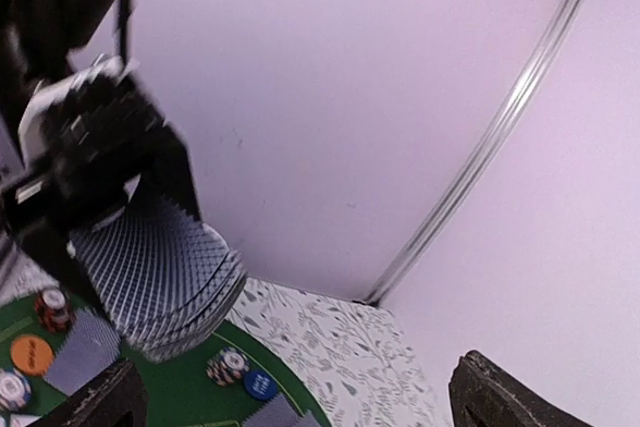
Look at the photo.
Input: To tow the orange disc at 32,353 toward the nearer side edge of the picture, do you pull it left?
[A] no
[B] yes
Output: [B] yes
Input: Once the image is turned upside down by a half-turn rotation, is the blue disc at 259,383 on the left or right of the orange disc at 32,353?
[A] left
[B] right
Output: [A] left
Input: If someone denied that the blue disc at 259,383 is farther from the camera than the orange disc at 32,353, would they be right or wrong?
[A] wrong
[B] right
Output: [A] wrong
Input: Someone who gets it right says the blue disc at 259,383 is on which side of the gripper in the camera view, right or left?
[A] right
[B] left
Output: [B] left
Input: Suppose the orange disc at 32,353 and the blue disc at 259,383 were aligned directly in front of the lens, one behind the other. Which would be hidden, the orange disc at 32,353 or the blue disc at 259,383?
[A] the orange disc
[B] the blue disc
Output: [B] the blue disc
